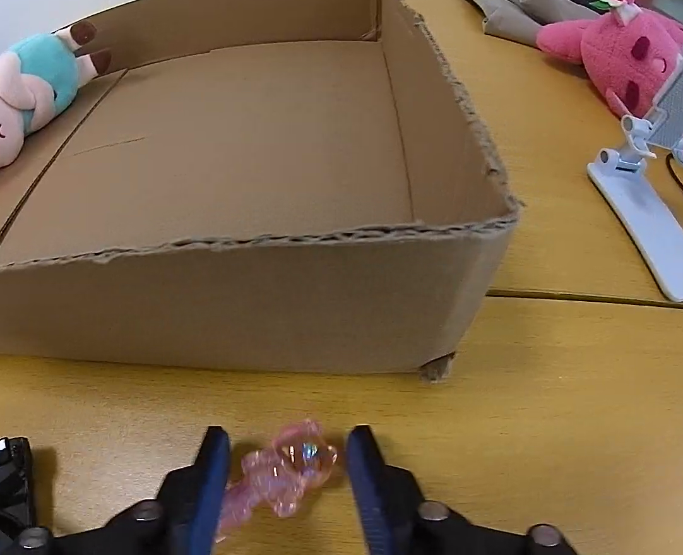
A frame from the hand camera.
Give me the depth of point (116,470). Roughly 11.5 cm.
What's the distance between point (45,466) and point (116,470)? Roughly 3.8 cm.
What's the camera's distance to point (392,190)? Roughly 18.9 cm.
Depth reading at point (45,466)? Roughly 11.2 cm.
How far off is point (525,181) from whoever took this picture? Roughly 21.5 cm.
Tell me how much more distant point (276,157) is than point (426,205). Roughly 5.1 cm.
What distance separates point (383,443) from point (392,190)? Roughly 11.9 cm.
